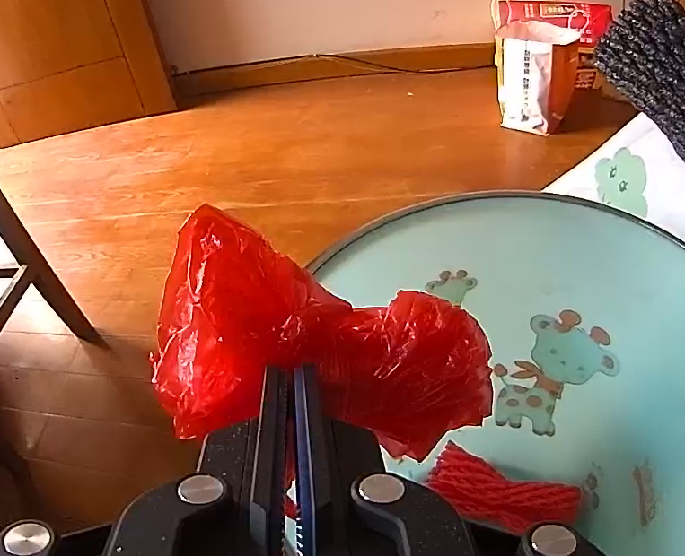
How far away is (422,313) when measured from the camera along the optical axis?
0.138 metres

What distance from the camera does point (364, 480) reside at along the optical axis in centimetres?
8.3

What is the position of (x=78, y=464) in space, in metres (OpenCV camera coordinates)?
(-0.460, 0.341, 0.867)

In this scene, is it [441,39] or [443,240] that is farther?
[441,39]

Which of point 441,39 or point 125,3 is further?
point 441,39

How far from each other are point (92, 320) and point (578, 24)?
1.425 meters

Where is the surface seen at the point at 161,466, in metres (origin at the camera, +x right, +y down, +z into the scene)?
(-0.296, 0.320, 0.855)

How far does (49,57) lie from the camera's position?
5.033 feet

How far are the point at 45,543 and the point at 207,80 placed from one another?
1.845 meters

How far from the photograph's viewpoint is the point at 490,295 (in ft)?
0.975

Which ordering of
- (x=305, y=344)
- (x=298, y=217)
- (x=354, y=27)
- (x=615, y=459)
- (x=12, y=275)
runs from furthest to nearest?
1. (x=354, y=27)
2. (x=298, y=217)
3. (x=12, y=275)
4. (x=615, y=459)
5. (x=305, y=344)

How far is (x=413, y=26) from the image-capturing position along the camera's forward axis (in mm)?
1581

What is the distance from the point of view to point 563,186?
371mm

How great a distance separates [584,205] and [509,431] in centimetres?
17.7

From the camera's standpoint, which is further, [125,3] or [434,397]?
[125,3]

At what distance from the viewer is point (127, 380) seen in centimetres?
98.2

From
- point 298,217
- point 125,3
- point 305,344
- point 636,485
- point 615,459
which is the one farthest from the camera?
point 125,3

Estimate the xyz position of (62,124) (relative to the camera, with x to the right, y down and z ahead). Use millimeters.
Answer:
(-979, -537, 1719)

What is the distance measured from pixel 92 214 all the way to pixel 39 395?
56.7 cm

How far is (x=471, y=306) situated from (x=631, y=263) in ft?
0.302

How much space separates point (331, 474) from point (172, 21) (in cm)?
179.6

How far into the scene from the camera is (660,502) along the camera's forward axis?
0.242m

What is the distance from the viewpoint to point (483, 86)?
155.2 cm
